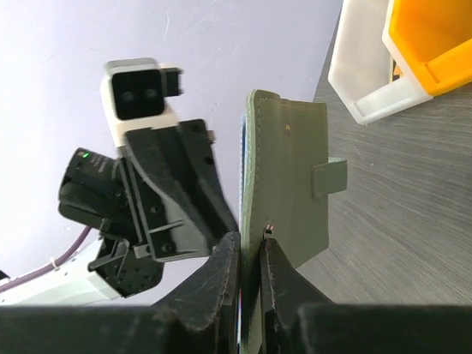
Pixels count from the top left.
- the orange bin at <452, 57> left or right of hand: right
